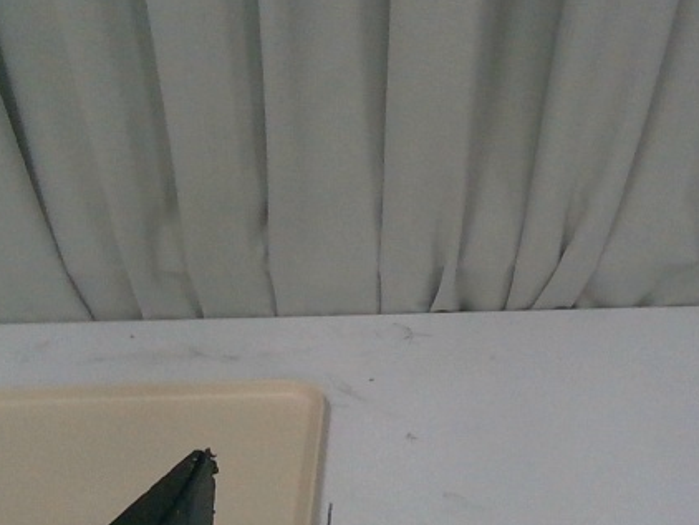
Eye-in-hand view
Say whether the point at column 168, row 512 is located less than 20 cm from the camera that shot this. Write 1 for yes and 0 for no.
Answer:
1
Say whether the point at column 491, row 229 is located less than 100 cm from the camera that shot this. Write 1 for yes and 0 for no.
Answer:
1
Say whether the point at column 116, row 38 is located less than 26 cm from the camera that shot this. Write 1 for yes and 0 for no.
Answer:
0
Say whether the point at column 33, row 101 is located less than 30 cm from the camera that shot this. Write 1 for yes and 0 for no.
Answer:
0
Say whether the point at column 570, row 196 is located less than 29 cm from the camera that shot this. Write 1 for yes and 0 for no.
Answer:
0
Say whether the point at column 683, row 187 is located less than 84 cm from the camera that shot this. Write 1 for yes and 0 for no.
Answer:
1
